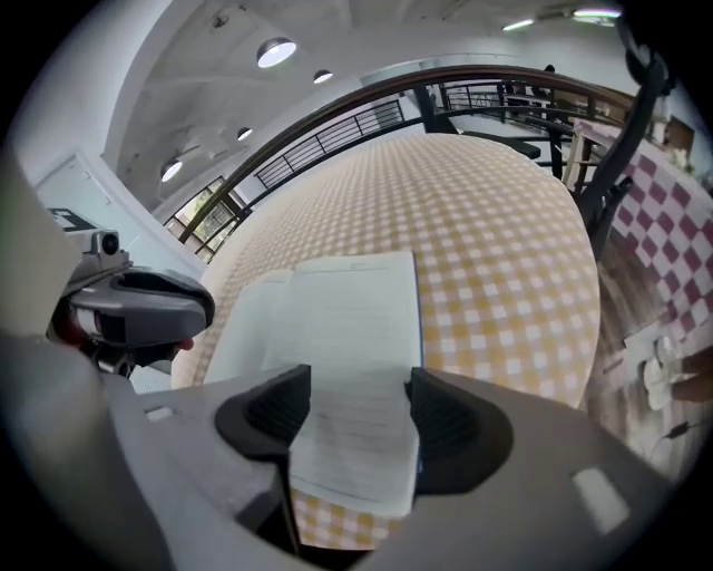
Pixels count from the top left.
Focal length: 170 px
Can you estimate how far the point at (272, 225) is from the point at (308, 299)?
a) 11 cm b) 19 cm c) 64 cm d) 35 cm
d
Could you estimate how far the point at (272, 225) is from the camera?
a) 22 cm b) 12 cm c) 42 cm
c
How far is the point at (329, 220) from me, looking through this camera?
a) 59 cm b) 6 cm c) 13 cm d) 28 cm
d
